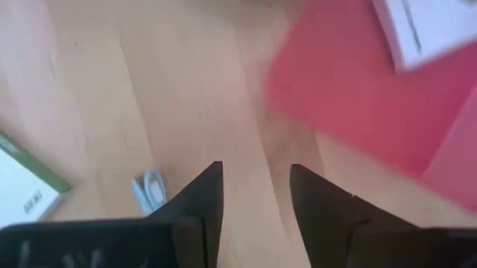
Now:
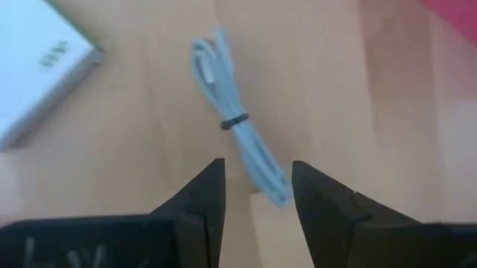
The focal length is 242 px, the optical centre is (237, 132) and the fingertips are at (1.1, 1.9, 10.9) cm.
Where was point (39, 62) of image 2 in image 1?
[23, 207]
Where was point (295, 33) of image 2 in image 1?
[213, 156]
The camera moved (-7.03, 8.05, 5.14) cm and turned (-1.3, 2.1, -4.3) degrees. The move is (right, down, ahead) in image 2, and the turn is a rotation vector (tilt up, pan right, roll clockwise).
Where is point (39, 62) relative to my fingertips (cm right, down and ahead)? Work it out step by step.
Match in image 1: (23, 207)
Lens distortion: small
With the camera's turn undone = (23, 207) rotated by (1.3, -2.1, 4.3) degrees = (3, 186)
Shift in y = 186 - 62 = 124 px
Pixels from centre = 186 - 132 = 54 px
Depth = (focal length · move down - pixels from centre · move ahead) / shift = (242 · 8.05 - 54 · 5.14) / 124 = (1948.1 - 277.56) / 124 = 1670.54 / 124 = 13.5 cm
Right of the camera ≈ -11.2 cm
Down from the camera ≈ -4.0 cm
Offset = (right, down, depth) - fingertips = (-11.2, -4.0, 13.5) - (1.1, 1.9, 10.9) = (-12.3, -5.9, 2.6) cm
Between the fingers? no
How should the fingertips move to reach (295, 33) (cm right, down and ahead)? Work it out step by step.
Match in image 1: (213, 156)
Lens distortion: small
With the camera's turn undone = (213, 156) rotated by (1.3, -2.1, 4.3) degrees = (203, 148)
Shift in y = 148 - 33 = 115 px
Pixels from centre = 148 - 132 = 16 px
Depth = (focal length · move down - pixels from centre · move ahead) / shift = (242 · 8.05 - 16 · 5.14) / 115 = (1948.1 - 82.24) / 115 = 1865.86 / 115 = 16.2 cm
Right of the camera = (x - centre x) · depth / focal length = (295 - 237) · 16.2 / 242 = 3.9 cm
Down from the camera = (y - centre y) · depth / focal length = (33 - 132) · 16.2 / 242 = -6.6 cm
Offset = (right, down, depth) - fingertips = (3.9, -6.6, 16.2) - (1.1, 1.9, 10.9) = (2.8, -8.5, 5.3) cm
Between the fingers? no
